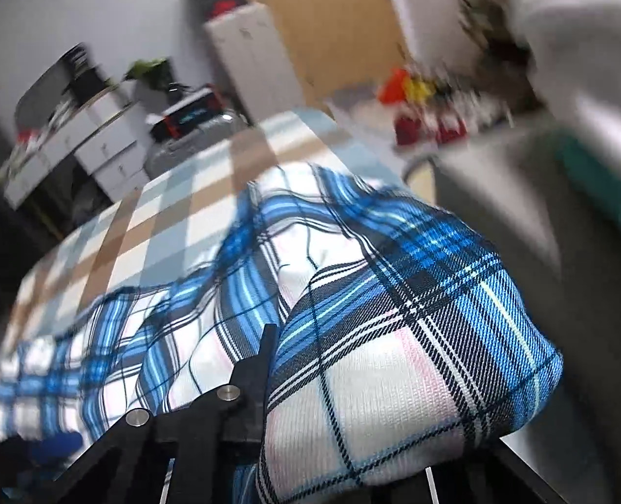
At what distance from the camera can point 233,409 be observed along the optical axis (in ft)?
0.219

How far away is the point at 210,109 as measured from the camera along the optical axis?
1.049 metres

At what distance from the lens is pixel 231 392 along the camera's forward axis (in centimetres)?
7.1

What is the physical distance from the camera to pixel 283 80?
120.6 cm

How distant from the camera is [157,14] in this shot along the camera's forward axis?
1109mm

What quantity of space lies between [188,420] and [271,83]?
1400 mm

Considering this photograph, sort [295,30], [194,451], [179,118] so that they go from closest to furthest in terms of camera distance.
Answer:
[194,451] < [179,118] < [295,30]

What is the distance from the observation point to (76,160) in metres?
1.237

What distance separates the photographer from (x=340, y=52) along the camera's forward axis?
5.285ft

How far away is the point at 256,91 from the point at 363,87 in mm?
899

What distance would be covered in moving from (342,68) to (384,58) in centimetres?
31.7

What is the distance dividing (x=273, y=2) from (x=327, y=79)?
63.2 cm

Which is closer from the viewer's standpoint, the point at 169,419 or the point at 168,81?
the point at 169,419

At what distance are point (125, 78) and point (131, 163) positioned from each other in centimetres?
49.7

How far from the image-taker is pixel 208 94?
100.6cm

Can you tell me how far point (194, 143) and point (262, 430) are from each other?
1.236 metres

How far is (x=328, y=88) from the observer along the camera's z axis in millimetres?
1760

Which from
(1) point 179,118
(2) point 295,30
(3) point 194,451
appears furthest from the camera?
(2) point 295,30

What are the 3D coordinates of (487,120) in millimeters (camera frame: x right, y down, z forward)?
(653, -478, 885)

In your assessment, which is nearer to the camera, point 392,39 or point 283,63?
point 283,63

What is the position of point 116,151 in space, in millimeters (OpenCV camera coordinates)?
(-943, -494, 1183)

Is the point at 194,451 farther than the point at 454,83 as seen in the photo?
No

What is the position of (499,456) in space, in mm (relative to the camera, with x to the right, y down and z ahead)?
(43, 45, 45)
